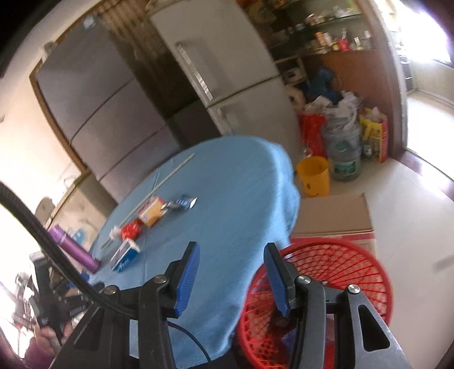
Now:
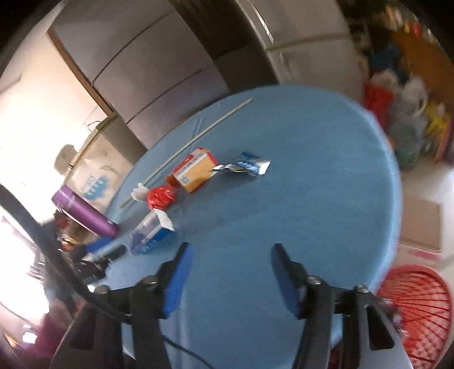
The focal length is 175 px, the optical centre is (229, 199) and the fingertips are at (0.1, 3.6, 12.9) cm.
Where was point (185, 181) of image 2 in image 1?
[146, 218]
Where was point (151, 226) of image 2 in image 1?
[125, 249]
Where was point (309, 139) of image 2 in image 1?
[225, 178]
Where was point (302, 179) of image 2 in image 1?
[215, 205]
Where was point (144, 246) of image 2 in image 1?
[121, 264]
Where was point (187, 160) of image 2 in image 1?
[146, 204]
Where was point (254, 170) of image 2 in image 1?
[186, 205]
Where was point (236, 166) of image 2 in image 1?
[174, 204]
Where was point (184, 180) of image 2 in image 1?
[145, 217]
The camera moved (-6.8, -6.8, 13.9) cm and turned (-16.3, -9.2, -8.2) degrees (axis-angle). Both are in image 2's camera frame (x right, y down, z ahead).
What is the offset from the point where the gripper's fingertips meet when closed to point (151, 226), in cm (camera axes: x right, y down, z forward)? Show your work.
In image 1: (125, 249)
Lens distortion: too large to triangulate
Depth: about 27.9 cm
Right of the camera: about -13.5 cm
Down from the camera: about 4.7 cm
From the fingertips = (right, down, depth) - fingertips = (-13.5, 4.7, 27.9) - (0.1, 3.6, 12.9) = (-13.6, 1.1, 15.0) cm
Between the fingers? no
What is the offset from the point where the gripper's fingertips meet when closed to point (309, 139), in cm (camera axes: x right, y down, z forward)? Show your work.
In image 1: (225, 178)
Lens distortion: too large to triangulate
Depth: about 27.6 cm
Right of the camera: about 14.4 cm
Down from the camera: about -10.8 cm
From the fingertips = (right, down, depth) - fingertips = (14.4, -10.8, 27.6) - (0.1, 3.6, 12.9) = (14.3, -14.4, 14.7) cm
Between the fingers? no
